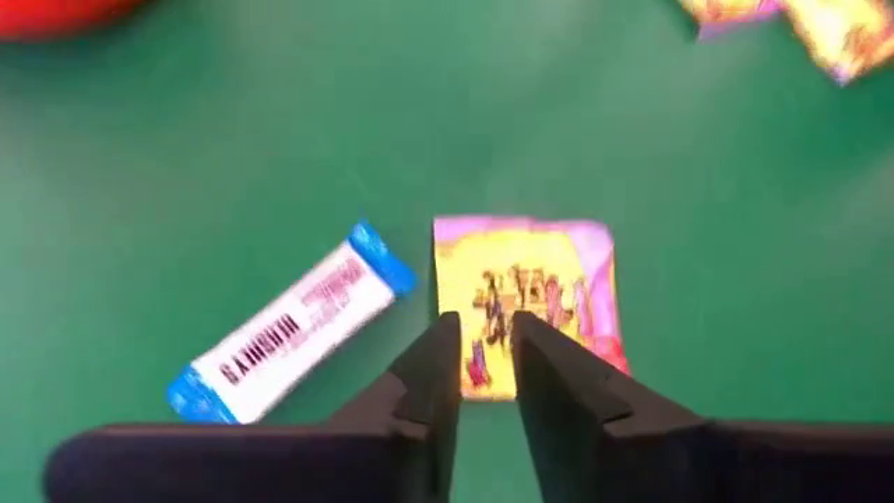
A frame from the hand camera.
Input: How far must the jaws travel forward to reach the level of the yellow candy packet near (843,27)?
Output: Approximately 22.2cm.
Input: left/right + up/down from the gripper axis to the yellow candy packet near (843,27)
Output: Move the gripper 23.9cm to the right and 9.4cm up.
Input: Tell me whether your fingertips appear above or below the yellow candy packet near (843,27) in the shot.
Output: The fingertips appear below the yellow candy packet near (843,27) in the shot.
